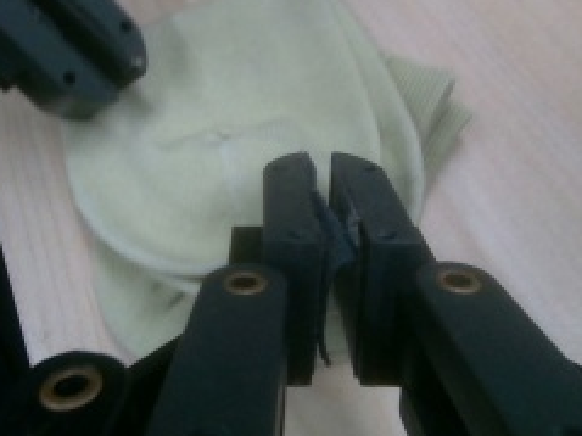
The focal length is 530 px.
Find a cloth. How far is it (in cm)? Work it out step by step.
Location: (242, 113)
Edge pixels: (83, 219), (411, 64)
Size in the image = √((411 − 83)² + (219 − 64)²) = 363 px
Physical size ≈ 8.8 cm
Depth = focal length × physical size ÷ size in the image = 530 × 8.8 ÷ 363 = 12.8 cm
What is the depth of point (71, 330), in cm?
13.0
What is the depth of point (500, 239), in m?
0.13
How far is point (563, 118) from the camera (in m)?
0.14
